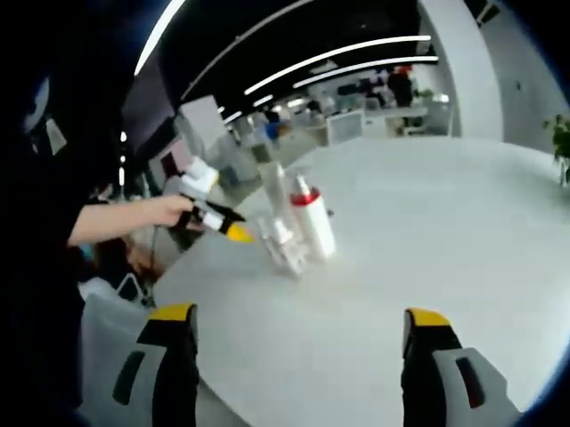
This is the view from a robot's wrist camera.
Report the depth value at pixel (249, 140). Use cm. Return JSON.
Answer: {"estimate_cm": 326.4}
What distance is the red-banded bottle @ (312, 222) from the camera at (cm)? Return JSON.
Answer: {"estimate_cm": 28.8}
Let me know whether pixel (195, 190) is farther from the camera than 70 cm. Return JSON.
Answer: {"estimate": false}
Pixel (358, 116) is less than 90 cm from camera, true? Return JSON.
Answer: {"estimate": false}
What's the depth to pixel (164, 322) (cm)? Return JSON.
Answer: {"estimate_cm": 6.9}
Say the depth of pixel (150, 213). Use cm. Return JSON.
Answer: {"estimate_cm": 27.6}
